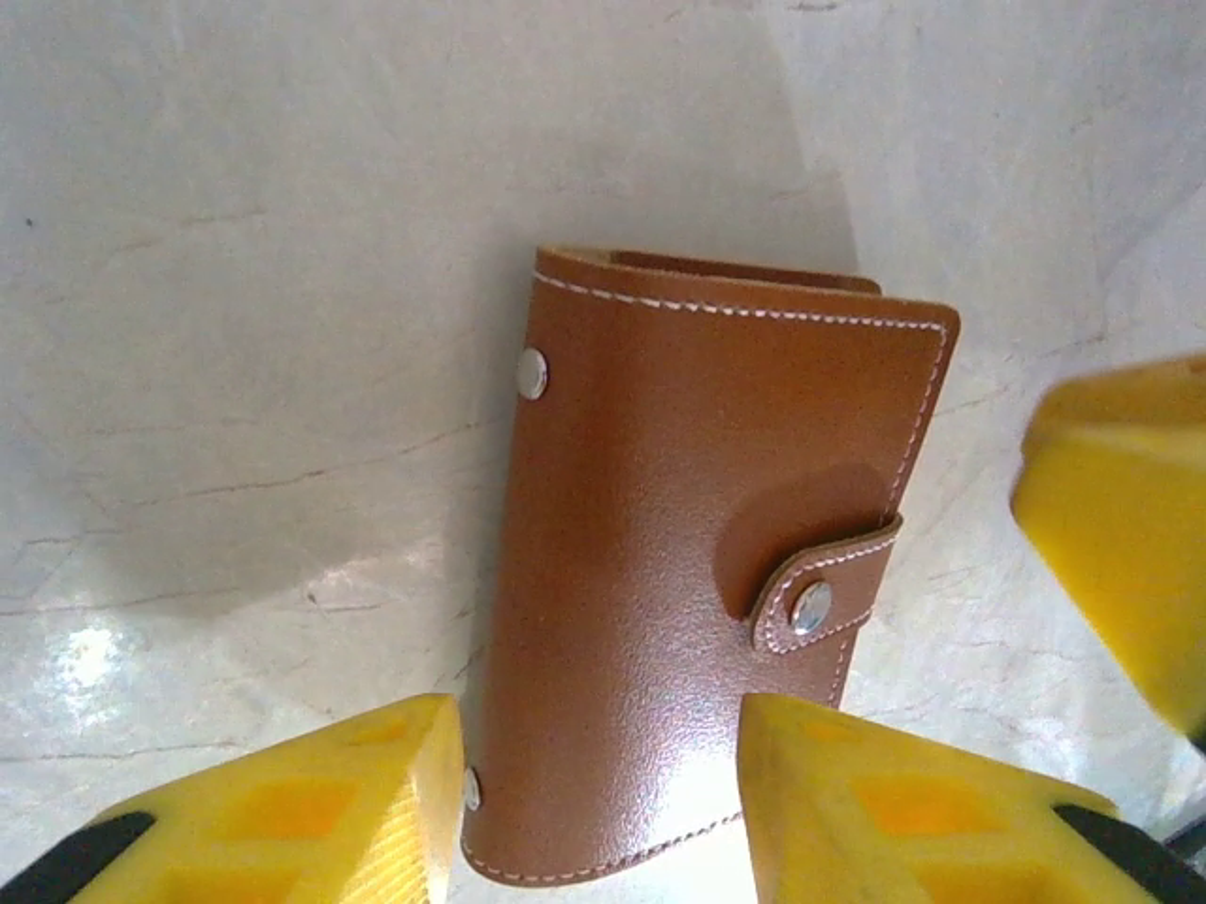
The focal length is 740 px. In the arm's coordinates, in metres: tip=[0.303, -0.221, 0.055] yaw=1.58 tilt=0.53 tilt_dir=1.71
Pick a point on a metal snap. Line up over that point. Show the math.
Metal snap: pixel (814, 601)
Spot straight below the gripper: (533, 655)
Offset right in the image ≈ 0.048 m
Offset up in the image ≈ -0.002 m
Image right, in the arm's axes = (cos(yaw), sin(yaw)) = (cos(1.58), sin(1.58)) = (-0.009, 1.000)
Image up, in the arm's axes = (-sin(yaw), cos(yaw)) = (-1.000, -0.009)
Move = offset right × image right + offset up × image up = 0.048 × (-0.009, 1.000) + (-0.002) × (-1.000, -0.009) = (0.002, 0.048) m
New position = tip + move = (0.303, -0.221) + (0.002, 0.048) = (0.305, -0.173) m
Distance to move = √(0.002² + 0.048²) = 0.048 m
Lined up already (within 0.02 m)? 0.048 ≥ 0.02, so no
